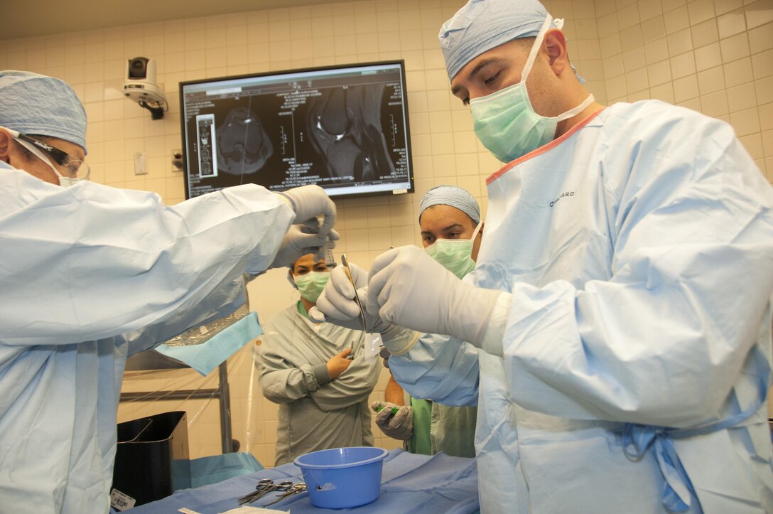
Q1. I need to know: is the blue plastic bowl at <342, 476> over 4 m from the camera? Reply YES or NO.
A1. NO

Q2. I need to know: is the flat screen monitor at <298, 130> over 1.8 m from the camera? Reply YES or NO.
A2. YES

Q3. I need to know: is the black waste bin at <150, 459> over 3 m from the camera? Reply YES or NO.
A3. NO

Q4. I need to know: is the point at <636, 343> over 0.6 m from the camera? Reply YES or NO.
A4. YES

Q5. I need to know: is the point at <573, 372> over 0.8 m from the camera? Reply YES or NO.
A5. YES

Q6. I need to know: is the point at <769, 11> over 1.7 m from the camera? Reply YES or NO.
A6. YES

